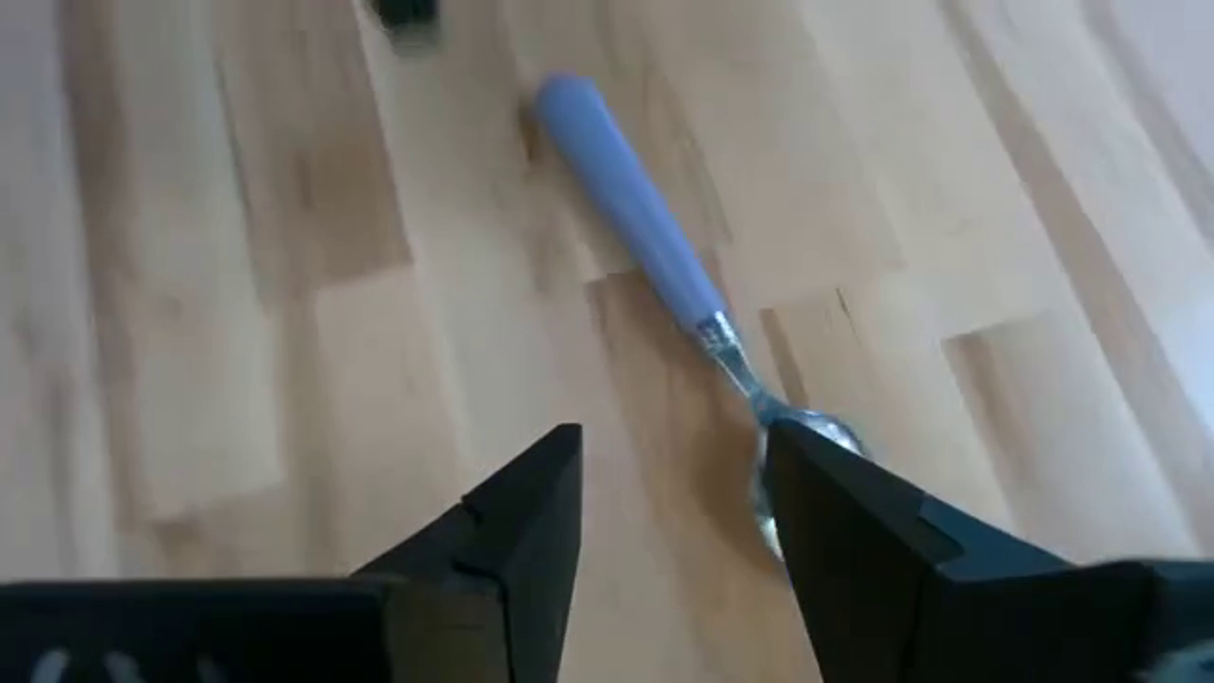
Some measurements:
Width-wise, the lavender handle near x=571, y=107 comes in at 1.7 centimeters.
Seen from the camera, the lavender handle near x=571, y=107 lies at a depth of 18.2 centimeters.
